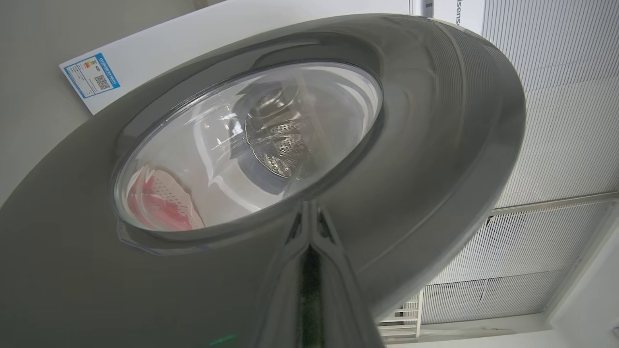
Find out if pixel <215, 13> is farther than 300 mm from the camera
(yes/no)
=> yes
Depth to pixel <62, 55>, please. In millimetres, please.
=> 475 mm
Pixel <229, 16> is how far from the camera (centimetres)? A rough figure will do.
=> 38 cm
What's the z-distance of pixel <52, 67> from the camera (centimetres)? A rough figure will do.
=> 46 cm
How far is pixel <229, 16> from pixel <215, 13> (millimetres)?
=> 24 mm
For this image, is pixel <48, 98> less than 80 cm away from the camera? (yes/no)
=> yes
